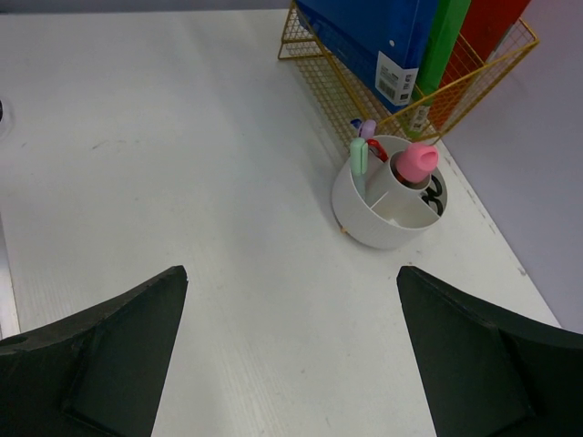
In the approach direction, what's the distance between the fingertips and the label at pixel (x=395, y=81)? Use inches.
About 13.7 inches
Current distance from fingertips to the blue binder at pixel (x=392, y=29)? Use inches.
About 14.9 inches
how far forward along the gripper's axis is the white pen caddy at pixel (x=379, y=231) relative to the finger tips
Use inches.
About 8.8 inches
What's the horizontal offset of the white pen caddy at pixel (x=379, y=231) from the tool tip in this view? Use inches.
Right 4.5 inches
Relative to the gripper, is the label at pixel (x=395, y=81) on the left? Return a boolean.
False
